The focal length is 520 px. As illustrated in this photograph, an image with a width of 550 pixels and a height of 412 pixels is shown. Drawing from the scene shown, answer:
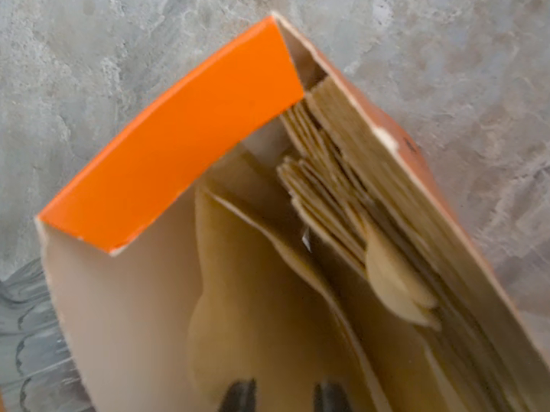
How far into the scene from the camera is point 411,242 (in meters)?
0.08

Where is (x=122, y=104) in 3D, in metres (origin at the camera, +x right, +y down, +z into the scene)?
(-0.073, -0.047, 0.243)

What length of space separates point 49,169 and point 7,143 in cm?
3.8

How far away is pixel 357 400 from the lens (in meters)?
0.12

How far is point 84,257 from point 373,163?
52 mm

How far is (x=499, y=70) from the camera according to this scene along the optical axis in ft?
0.53

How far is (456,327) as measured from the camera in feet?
0.30

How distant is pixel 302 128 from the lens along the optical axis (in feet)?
0.29

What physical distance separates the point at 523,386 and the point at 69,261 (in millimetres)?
78

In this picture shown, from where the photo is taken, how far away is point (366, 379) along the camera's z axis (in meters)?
0.12

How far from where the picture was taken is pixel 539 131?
15.7 cm

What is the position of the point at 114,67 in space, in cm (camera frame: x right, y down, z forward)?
(-7.8, -6.4, 24.4)

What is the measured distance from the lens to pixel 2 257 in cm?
28.9

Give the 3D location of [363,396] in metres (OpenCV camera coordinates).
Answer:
(0.019, 0.036, 0.116)

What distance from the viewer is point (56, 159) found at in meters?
0.27
